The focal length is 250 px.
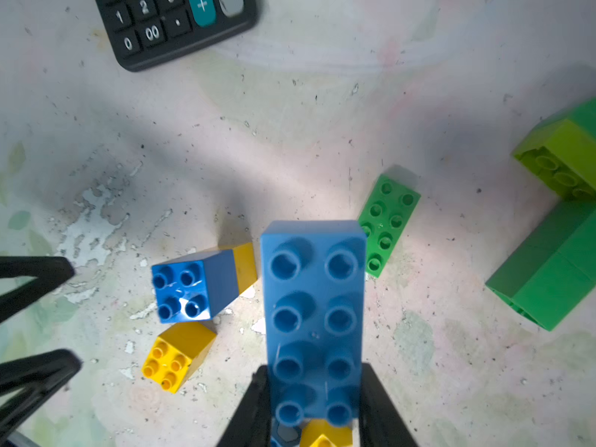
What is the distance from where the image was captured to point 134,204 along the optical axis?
0.232 metres

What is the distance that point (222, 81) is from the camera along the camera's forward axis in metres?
0.214

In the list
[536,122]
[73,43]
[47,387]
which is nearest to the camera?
[47,387]

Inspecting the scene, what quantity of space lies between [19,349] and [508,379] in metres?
0.448

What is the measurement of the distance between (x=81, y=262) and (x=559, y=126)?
385 mm

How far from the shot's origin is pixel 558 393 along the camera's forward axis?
0.181 m

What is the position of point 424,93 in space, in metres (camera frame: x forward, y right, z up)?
(0.189, 0.096, 0.091)

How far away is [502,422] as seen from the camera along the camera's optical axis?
0.618ft

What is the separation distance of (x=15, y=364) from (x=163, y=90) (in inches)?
7.72

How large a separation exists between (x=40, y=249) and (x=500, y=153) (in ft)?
1.333

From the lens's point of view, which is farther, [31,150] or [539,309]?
[31,150]

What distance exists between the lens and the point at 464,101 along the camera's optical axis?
184mm

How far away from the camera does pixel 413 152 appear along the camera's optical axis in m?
0.192

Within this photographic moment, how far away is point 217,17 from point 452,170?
209mm

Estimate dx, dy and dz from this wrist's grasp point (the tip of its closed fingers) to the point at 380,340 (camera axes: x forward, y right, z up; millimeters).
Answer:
(108, 63, -36)

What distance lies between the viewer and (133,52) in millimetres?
208

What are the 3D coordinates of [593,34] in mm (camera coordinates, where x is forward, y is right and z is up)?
(169, 205, 123)

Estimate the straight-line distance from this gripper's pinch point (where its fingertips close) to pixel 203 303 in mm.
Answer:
75

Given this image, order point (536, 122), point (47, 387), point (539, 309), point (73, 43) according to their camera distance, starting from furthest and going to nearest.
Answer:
point (73, 43), point (536, 122), point (539, 309), point (47, 387)

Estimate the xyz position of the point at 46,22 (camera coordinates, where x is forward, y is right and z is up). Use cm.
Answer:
(23.7, -22.0, 16.4)

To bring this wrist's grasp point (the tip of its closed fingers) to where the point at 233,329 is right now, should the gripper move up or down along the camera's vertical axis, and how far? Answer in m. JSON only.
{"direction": "down", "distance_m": 0.034}

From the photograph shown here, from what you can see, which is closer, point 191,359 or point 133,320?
point 191,359

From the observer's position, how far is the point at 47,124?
0.795 feet

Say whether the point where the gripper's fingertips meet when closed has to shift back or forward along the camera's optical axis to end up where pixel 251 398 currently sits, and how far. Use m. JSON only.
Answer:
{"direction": "back", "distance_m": 0.018}

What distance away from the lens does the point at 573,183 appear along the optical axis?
0.524 feet

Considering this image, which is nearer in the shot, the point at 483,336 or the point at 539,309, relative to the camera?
the point at 539,309

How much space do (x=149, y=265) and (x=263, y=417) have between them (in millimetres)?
201
